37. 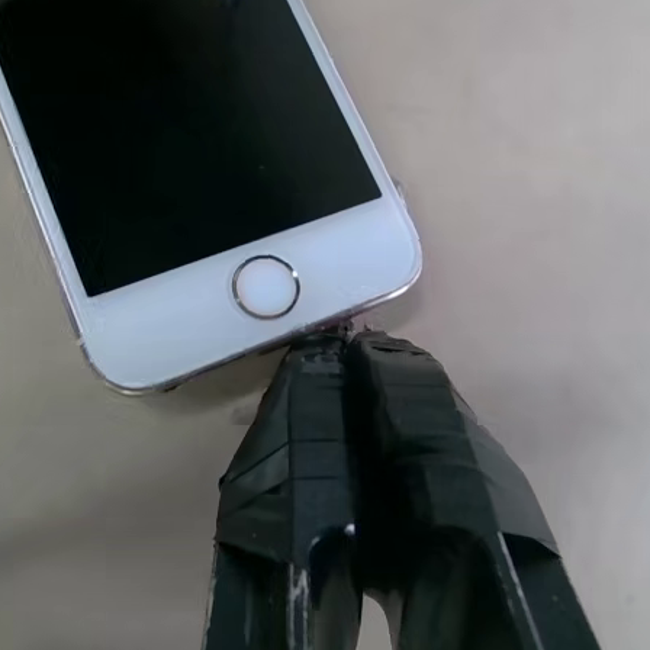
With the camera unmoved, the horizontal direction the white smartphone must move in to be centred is right.
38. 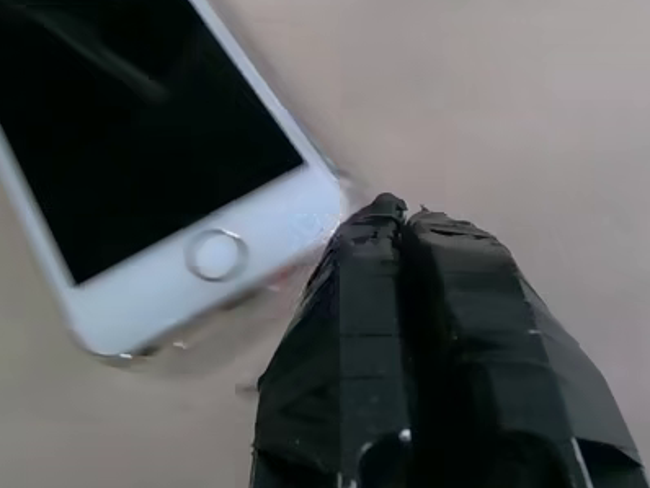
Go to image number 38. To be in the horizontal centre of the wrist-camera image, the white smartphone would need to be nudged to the right.
